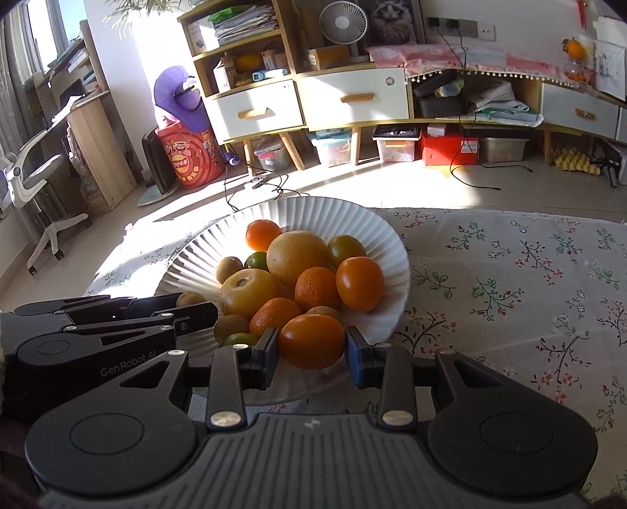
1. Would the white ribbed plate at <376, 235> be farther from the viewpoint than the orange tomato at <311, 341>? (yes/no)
yes
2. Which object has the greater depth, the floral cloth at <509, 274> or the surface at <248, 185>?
the surface at <248, 185>
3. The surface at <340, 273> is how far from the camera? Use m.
0.188 m
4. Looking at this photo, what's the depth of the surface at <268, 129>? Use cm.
102.4 cm
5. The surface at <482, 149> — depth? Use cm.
92.3 cm
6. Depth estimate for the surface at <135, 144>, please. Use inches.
56.4 in
